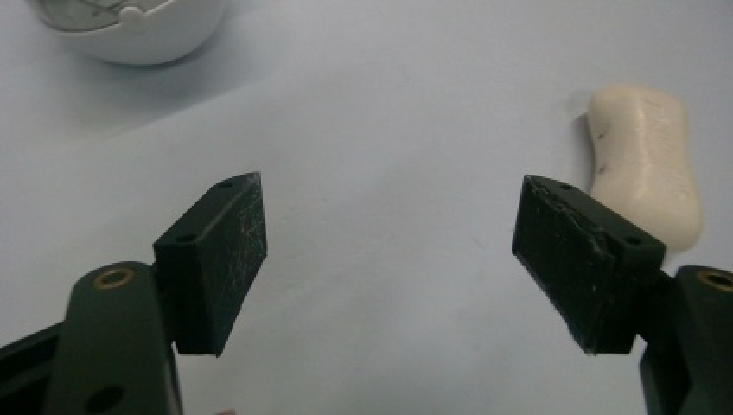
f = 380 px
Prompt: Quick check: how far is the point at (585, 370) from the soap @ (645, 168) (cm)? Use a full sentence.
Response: Taking depth into account, the point at (585, 370) and the soap @ (645, 168) are 9.7 centimeters apart.

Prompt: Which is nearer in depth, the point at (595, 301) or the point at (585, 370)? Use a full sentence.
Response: Looking at the point at (595, 301) and the point at (585, 370), the camera sits closer to the point at (595, 301).

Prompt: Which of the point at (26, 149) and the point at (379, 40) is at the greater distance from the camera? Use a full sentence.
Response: Ranking the point at (26, 149) and the point at (379, 40) by depth, the farther comes out as the point at (379, 40).

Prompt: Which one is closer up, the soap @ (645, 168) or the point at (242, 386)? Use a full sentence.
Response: Comparing the soap @ (645, 168) with the point at (242, 386), the nearer to the camera is the point at (242, 386).

